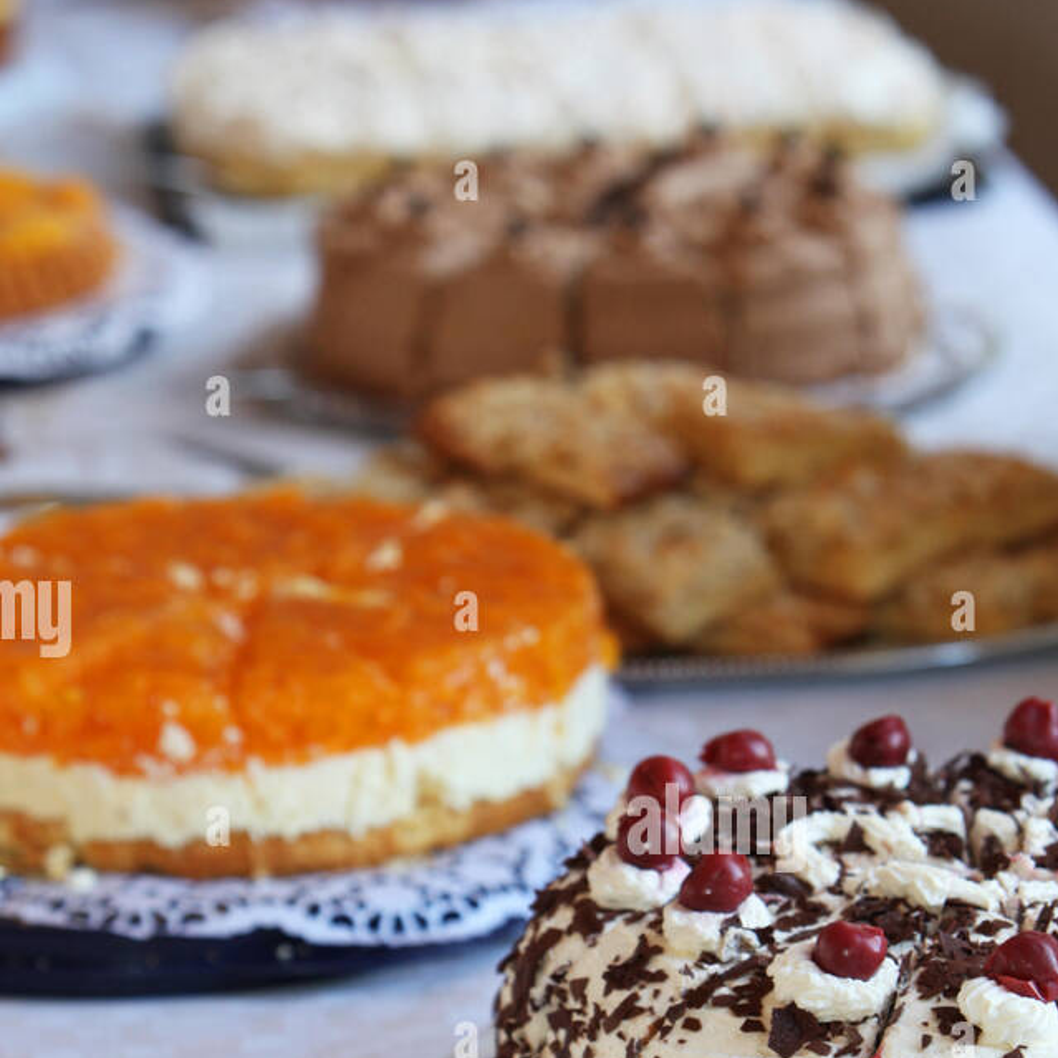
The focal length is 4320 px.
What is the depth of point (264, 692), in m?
1.44
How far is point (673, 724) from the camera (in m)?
1.61
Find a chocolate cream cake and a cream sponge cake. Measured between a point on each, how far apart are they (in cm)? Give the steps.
Chocolate cream cake: at (618, 269), depth ≈ 184.4 cm
Cream sponge cake: at (538, 86), depth ≈ 220.8 cm
Gap across the image ≈ 15.4 cm
Depth gap = 220.8 - 184.4 = 36.4 cm
Total distance = √(gap across the image² + depth gap²) = √(15.4² + 36.4²) = 39.5 cm
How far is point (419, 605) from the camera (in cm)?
148.4
